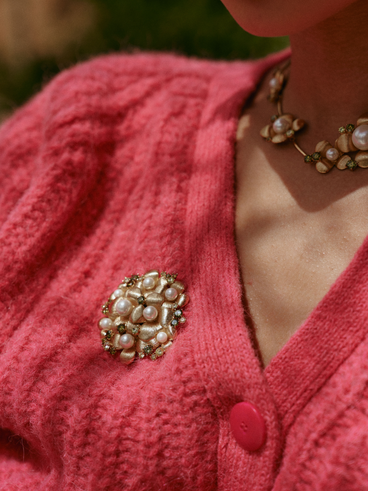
[request] The brooch pin is how far from the camera?
Options: 51 cm | 30 cm
[reply] 30 cm
[request] Looking at this photo, what's the depth of the spot at pixel column 320, row 111?
Options: 160 cm | 55 cm | 32 cm | 94 cm
[reply] 32 cm
[request] Give me the range from the camera to the pink button @ column 248, row 426.
Options: 13 cm | 27 cm
[reply] 27 cm
